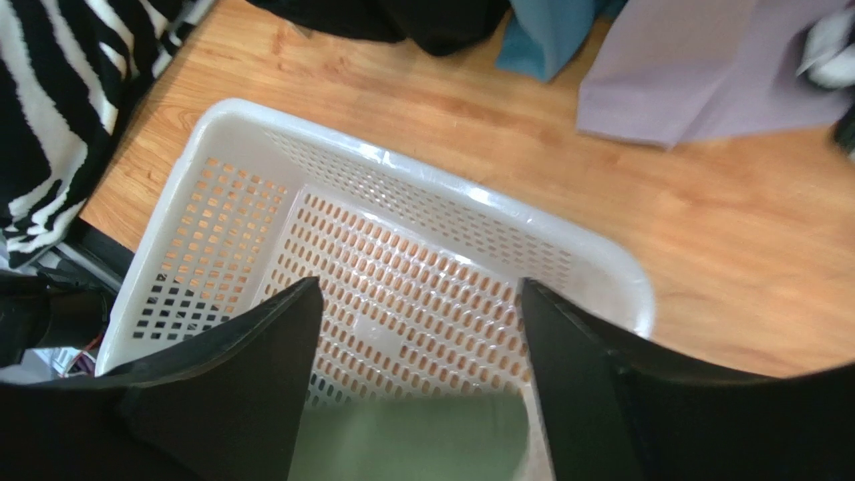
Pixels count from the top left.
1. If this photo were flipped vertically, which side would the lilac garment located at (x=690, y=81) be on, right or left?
Right
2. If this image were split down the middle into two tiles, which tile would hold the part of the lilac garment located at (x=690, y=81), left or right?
Right
